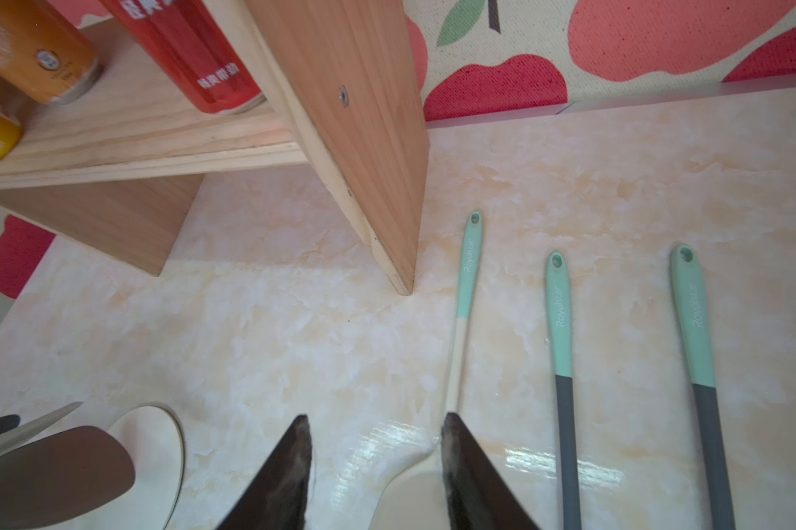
What planar move lines the claw up with the orange can at column 65, row 70, no forward motion? Report lengths in inches. Answer: Needs 10 inches to the left and 4 inches up to point at the orange can at column 65, row 70.
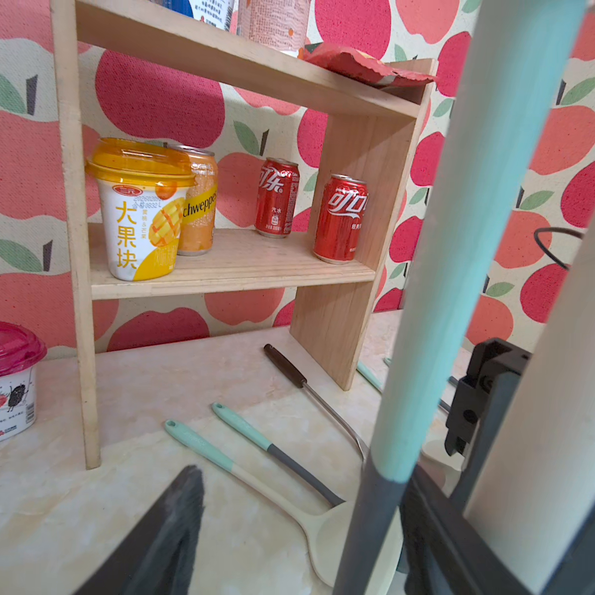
What planar move lines the claw up with the spatula at column 326, row 527, no forward motion? Report lengths in inches. Answer: Needs 1 inch to the right and 12 inches down to point at the spatula at column 326, row 527.
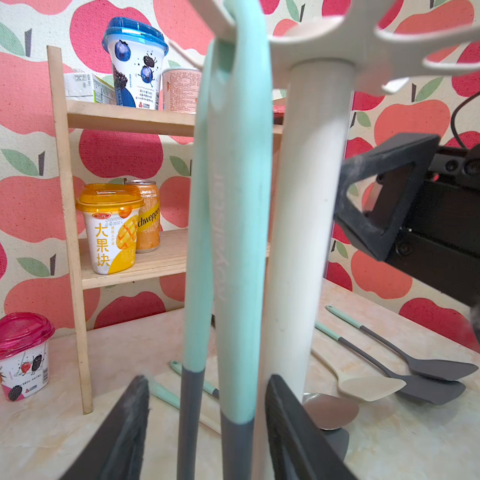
What planar move lines the claw up with the blue-lidded cup at column 135, row 45, no forward motion? Report lengths in inches. Answer: Needs 4 inches to the left and 6 inches up to point at the blue-lidded cup at column 135, row 45.
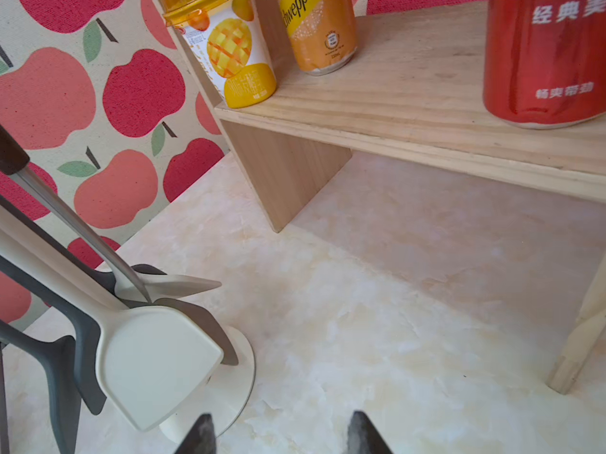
What planar move lines the claw up with the orange can at column 315, row 5, no forward motion? Report lengths in inches. Answer: Needs 1 inch to the right and 5 inches up to point at the orange can at column 315, row 5.
